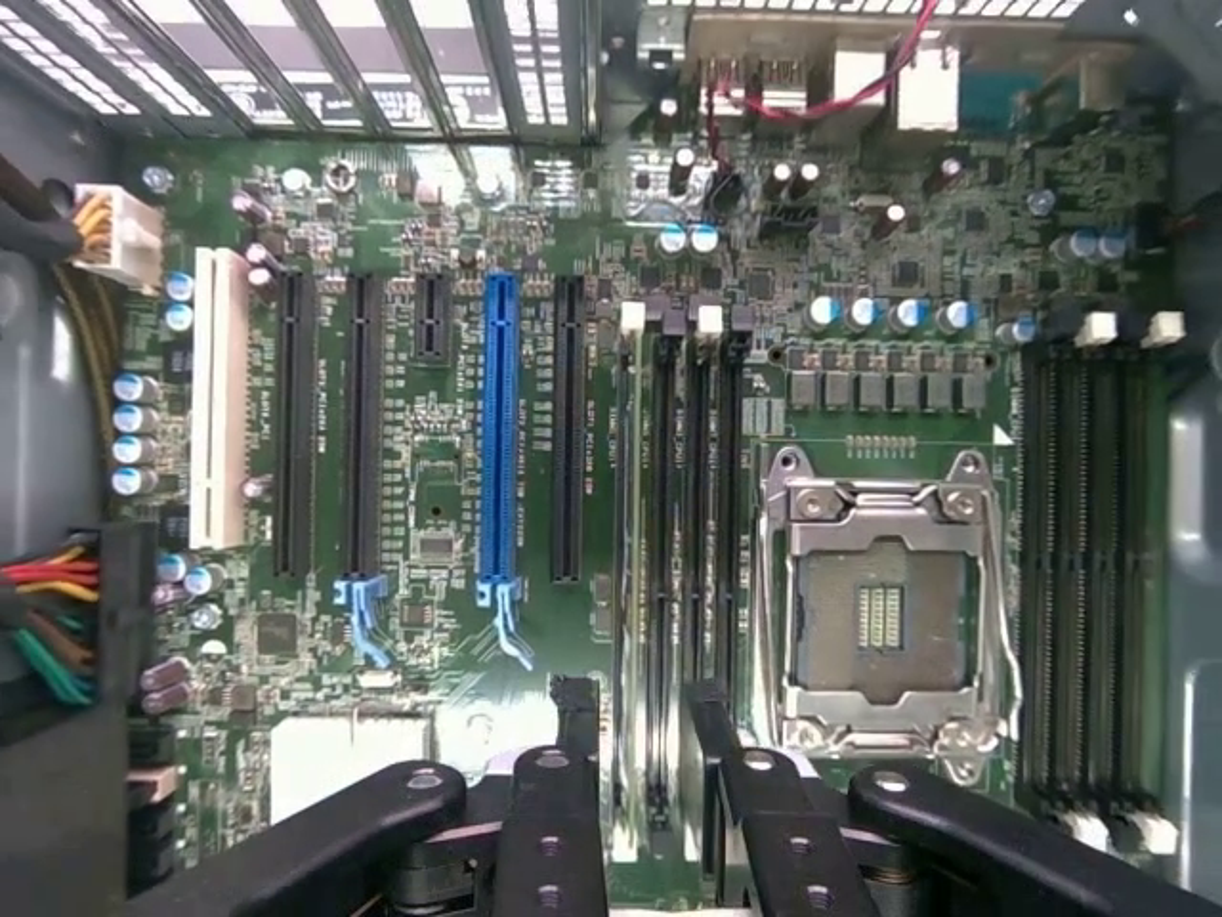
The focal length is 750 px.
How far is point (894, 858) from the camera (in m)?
0.09
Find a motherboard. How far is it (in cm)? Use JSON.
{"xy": [646, 415], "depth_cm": 22.7}
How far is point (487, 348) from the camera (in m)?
0.22
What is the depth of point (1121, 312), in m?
0.22
